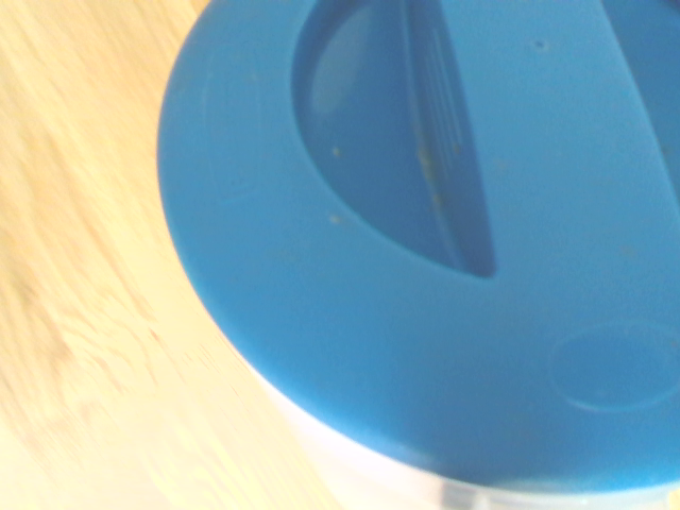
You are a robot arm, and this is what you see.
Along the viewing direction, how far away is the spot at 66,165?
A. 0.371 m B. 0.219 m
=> A.
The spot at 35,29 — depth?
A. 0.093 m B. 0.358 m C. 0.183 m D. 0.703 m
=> B.
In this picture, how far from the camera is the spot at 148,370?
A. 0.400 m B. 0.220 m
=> A.
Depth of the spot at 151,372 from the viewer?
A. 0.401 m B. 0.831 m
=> A.
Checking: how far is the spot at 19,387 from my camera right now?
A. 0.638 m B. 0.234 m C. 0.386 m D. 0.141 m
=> C.
